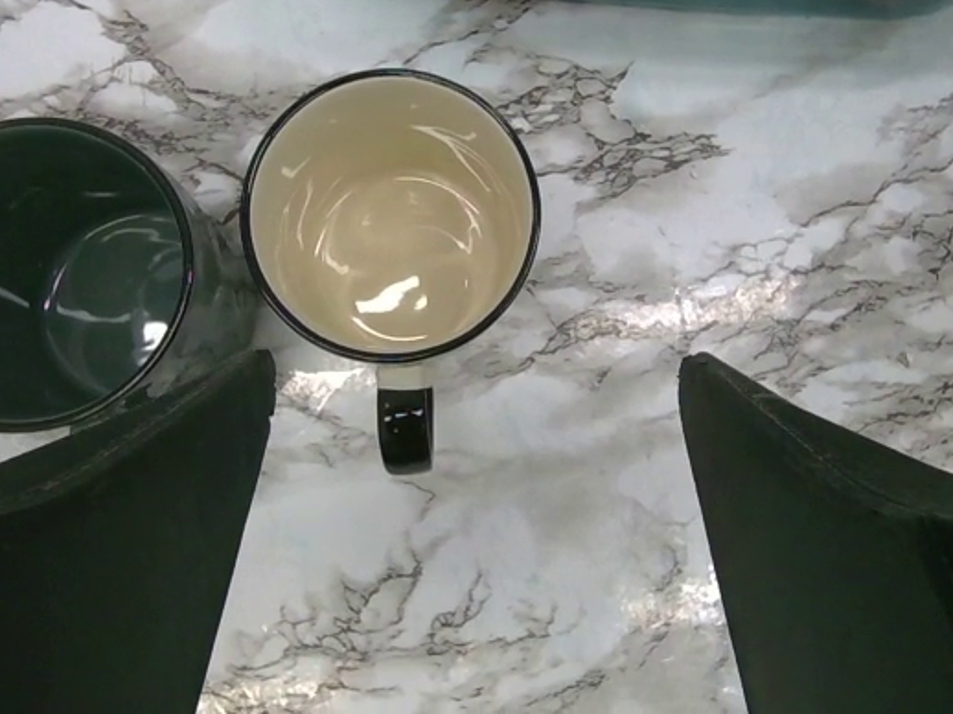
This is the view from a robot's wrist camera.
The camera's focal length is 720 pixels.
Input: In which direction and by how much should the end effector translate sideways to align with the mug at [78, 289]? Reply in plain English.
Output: About 0.16 m left, I think.
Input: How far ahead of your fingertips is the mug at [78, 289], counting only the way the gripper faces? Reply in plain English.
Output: About 0.09 m, forward only.
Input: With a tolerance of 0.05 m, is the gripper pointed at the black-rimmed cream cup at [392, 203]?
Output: no
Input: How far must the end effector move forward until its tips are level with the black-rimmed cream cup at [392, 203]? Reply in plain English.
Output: The black-rimmed cream cup at [392, 203] is 0.13 m ahead.
